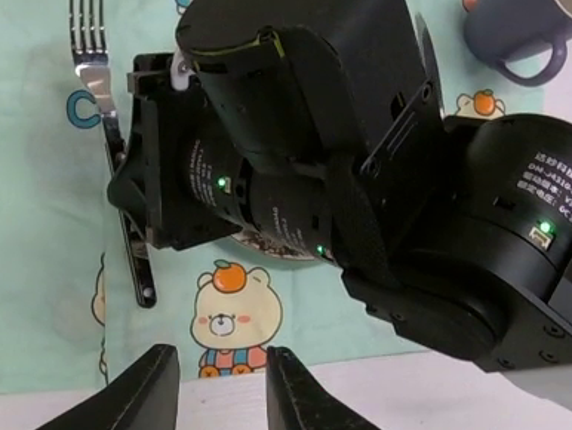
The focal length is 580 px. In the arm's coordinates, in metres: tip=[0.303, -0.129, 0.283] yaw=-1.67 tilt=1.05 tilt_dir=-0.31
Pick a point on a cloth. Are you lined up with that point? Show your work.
Cloth: at (2, 169)
Where the gripper would land if lowered vertically: (99, 363)
Gap right in the image ≈ -0.068 m
Gap up in the image ≈ 0.128 m
Image right, in the arm's axes = (cos(yaw), sin(yaw)) = (cos(-1.67), sin(-1.67)) = (-0.099, -0.995)
Image up, in the arm's axes = (-sin(yaw), cos(yaw)) = (0.995, -0.099)
Move = gap right × image right + gap up × image up = -0.068 × (-0.099, -0.995) + 0.128 × (0.995, -0.099) = (0.134, 0.055) m
Goal = tip + move = (0.303, -0.129) + (0.134, 0.055) = (0.437, -0.074) m
Distance to move = √(0.134² + 0.055²) = 0.145 m
Lined up (within 0.02 m)? 0.145 ≥ 0.02, so no
